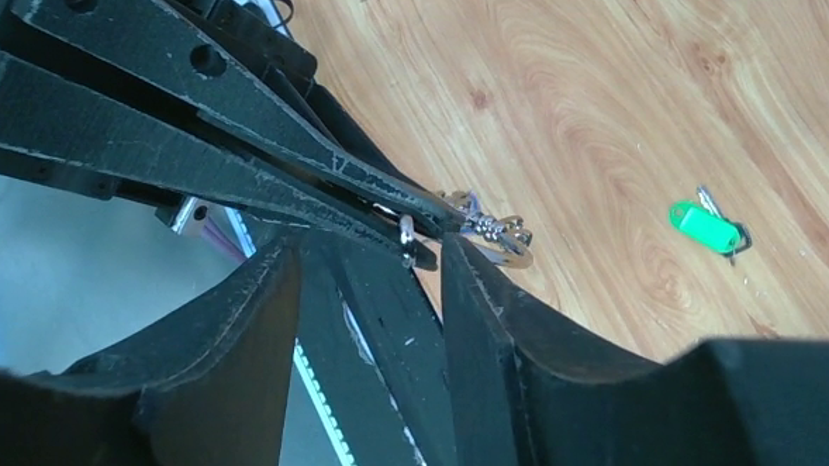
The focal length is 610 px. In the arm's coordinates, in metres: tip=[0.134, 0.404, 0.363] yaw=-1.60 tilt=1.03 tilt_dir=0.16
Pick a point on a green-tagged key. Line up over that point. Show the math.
Green-tagged key: pixel (693, 218)
Where the gripper would land: (364, 245)
Error right in the image ≈ 0.137 m
Error up in the image ≈ 0.016 m
Image right, in the arm's axes = (cos(yaw), sin(yaw)) = (cos(-1.60), sin(-1.60)) = (-0.029, -1.000)
Image up, in the arm's axes = (-sin(yaw), cos(yaw)) = (1.000, -0.029)
Move = error right · image right + error up · image up = 0.137 · (-0.029, -1.000) + 0.016 · (1.000, -0.029) = (0.012, -0.137) m
Goal = tip + move = (0.134, 0.404) + (0.012, -0.137) = (0.146, 0.267) m
Distance to move = √(0.012² + (-0.137)²) = 0.138 m
Lined up before moving (within 0.02 m)? 0.138 ≥ 0.02, so no
